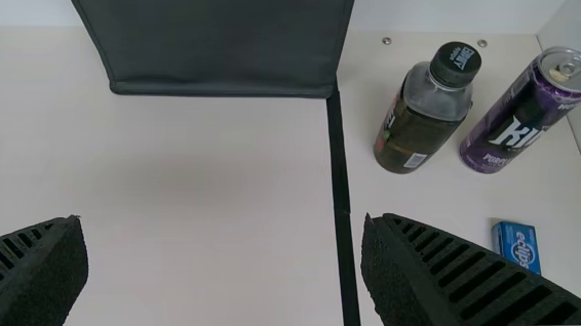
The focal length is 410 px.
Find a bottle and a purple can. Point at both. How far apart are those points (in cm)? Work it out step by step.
Bottle: at (431, 104), depth ≈ 38.2 cm
Purple can: at (545, 92), depth ≈ 37.3 cm
Offset in the image plane ≈ 10.4 cm
Depth offset = 38.2 - 37.3 = 0.9 cm
Straight-line distance = √(offset in the image plane² + depth offset²) = √(10.4² + 0.9²) = 10.4 cm
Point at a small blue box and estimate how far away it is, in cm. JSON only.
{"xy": [513, 239], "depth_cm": 43.9}
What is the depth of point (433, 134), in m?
0.406
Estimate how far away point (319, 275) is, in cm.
44.3
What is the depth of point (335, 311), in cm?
42.7
